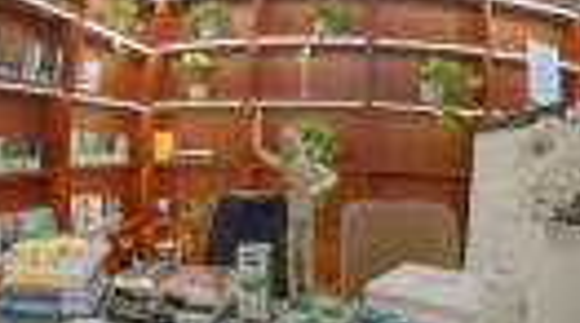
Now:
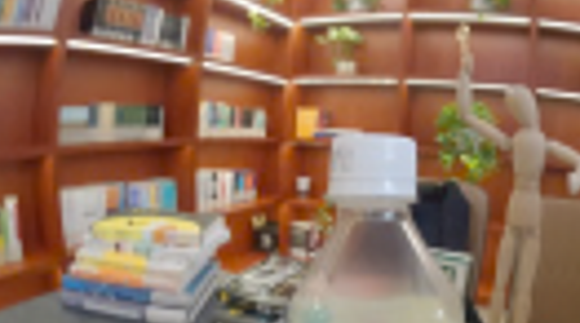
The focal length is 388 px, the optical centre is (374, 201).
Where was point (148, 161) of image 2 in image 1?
[30, 192]
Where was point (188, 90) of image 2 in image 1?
[61, 121]
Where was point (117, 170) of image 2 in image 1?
[7, 201]
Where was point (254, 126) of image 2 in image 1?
[117, 152]
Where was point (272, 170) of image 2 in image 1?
[135, 193]
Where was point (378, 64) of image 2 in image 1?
[227, 87]
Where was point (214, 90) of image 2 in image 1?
[83, 120]
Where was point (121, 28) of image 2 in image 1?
[8, 64]
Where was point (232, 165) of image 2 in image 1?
[100, 191]
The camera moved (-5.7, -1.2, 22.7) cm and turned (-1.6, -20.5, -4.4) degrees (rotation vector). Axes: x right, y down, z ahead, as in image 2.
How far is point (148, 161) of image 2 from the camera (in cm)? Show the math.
Same point in image 1: (30, 192)
Lens distortion: too large to triangulate
Estimated depth ≈ 178.7 cm
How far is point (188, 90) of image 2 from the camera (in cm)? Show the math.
Same point in image 1: (61, 121)
Lens distortion: too large to triangulate
Estimated depth ≈ 178.5 cm
